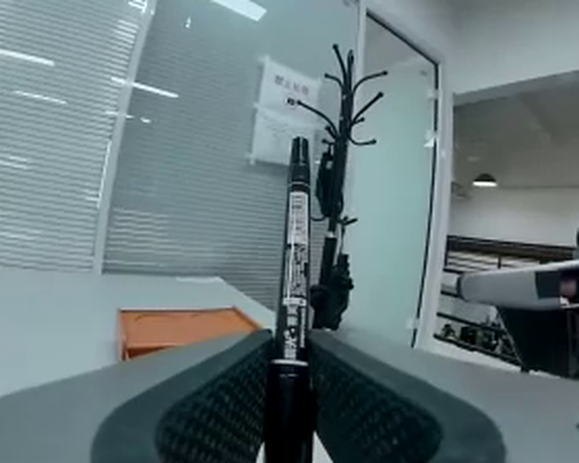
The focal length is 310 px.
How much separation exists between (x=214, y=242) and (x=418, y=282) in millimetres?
1652

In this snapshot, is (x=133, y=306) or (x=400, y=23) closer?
(x=133, y=306)

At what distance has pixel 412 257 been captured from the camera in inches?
85.92

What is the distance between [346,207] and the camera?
168.3cm

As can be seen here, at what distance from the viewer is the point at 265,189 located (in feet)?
4.480

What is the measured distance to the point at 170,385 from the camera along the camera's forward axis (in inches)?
2.95

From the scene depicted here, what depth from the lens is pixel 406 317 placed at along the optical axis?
2231 mm

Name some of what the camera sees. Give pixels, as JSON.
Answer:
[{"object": "black marker pen", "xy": [298, 240]}]

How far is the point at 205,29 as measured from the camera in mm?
1099

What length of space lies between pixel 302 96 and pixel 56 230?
1173mm

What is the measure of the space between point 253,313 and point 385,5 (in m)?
2.055

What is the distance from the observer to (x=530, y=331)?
0.676ft

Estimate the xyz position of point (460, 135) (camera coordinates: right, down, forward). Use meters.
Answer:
(2.291, -1.229, 3.720)

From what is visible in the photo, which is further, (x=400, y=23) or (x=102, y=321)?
(x=400, y=23)

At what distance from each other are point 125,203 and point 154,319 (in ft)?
2.118

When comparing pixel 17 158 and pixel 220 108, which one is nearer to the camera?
pixel 17 158

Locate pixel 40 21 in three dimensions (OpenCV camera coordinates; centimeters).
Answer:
(-87.0, -68.6, 75.0)

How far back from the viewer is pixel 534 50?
1.643 m
